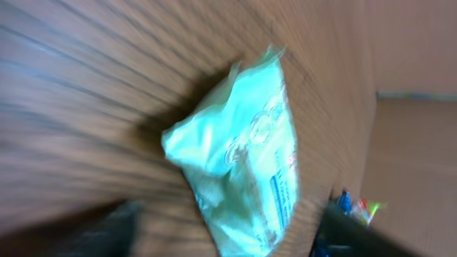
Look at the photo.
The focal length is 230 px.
Quick check: fingertips to the teal packet, along the approach axis, how far?
1.2 centimetres
Gripper aimed at the teal packet, within 1 centimetre?
A) Yes
B) No
B)
